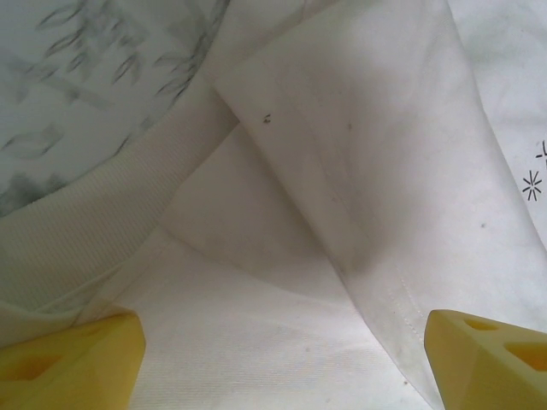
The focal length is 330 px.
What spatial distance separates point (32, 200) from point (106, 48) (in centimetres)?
4.4

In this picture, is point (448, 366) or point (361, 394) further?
point (361, 394)

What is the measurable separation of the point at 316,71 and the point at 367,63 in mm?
23

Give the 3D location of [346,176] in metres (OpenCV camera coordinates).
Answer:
(0.026, -0.011, 0.124)

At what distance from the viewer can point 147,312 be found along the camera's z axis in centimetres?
9.7

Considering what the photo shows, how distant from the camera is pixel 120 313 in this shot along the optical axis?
0.306 ft

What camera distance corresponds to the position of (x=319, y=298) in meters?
0.12

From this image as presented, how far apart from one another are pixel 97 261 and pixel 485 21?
19.0 cm

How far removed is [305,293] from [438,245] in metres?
0.07

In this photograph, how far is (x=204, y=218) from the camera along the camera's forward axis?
10.3 centimetres

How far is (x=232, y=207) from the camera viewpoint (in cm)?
10.7

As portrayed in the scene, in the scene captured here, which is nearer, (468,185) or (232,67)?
(232,67)

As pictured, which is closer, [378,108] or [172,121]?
[172,121]

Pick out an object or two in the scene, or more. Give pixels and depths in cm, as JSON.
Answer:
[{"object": "folded hem", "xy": [342, 171], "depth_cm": 12.2}]

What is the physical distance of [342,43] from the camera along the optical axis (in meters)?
0.12

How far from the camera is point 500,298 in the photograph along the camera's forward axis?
16.9 cm

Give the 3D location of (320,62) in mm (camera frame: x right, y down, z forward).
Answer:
(15, -50, 115)

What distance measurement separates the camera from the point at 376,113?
0.13 m
